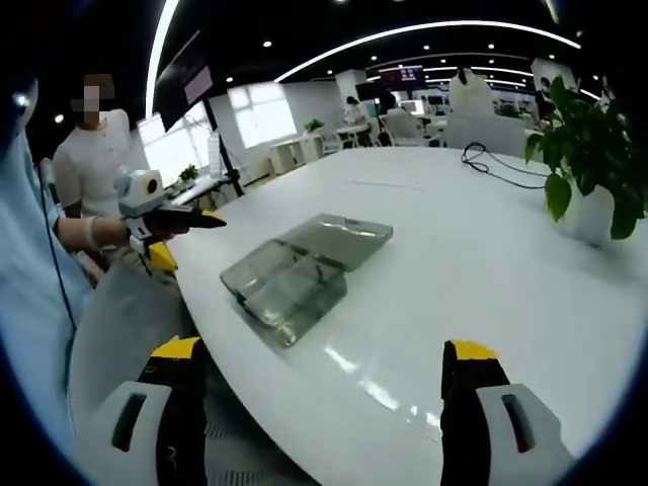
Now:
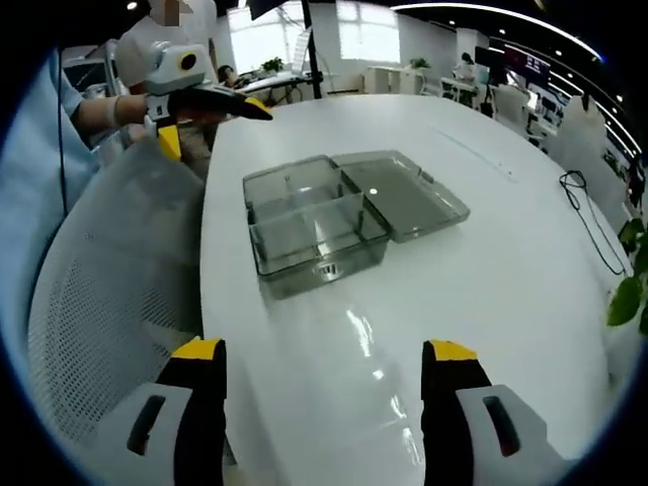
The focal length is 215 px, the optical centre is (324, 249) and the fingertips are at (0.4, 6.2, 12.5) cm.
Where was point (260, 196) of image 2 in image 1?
[239, 283]
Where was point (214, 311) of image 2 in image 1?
[239, 378]
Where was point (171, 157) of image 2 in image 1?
[165, 267]
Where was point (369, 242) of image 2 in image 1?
[328, 281]
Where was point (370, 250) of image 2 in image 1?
[332, 287]
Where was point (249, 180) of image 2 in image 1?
[225, 275]
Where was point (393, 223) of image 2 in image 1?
[343, 261]
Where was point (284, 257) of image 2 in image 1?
[275, 319]
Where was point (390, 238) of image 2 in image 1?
[344, 271]
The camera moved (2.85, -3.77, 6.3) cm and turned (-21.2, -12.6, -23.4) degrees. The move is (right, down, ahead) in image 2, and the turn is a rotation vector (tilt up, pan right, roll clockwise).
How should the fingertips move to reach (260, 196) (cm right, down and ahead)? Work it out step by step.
Same point in image 1: (239, 283)
Lens distortion: too large to triangulate
Depth ≈ 27.8 cm
Right of the camera ≈ -8.7 cm
Down from the camera ≈ -7.1 cm
From the fingertips = (right, down, depth) − fingertips = (-8.7, -7.1, 27.8) − (0.4, 6.2, 12.5) = (-9.1, -13.3, 15.3) cm
Between the fingers? no
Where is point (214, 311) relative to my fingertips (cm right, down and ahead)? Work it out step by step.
Same point in image 1: (239, 378)
Lens distortion: too large to triangulate
Depth ≈ 18.9 cm
Right of the camera ≈ -11.1 cm
Down from the camera ≈ 6.2 cm
From the fingertips = (right, down, depth) − fingertips = (-11.1, 6.2, 18.9) − (0.4, 6.2, 12.5) = (-11.5, 0.0, 6.4) cm
Between the fingers? no
